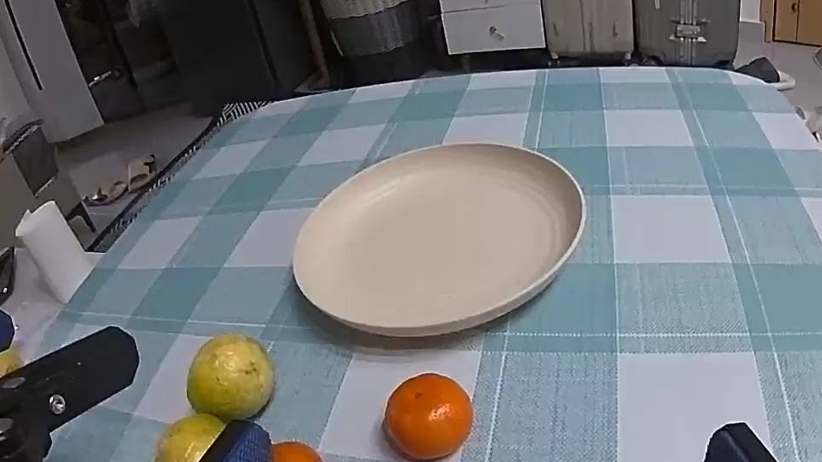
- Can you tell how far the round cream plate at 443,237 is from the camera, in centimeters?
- 35.8 centimeters.
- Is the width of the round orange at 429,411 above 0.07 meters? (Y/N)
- N.
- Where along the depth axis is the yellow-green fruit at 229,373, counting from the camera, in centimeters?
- 24.7 centimeters.
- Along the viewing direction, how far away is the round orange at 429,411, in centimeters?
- 22.8 centimeters.
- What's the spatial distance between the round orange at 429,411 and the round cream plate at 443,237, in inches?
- 6.2 inches.
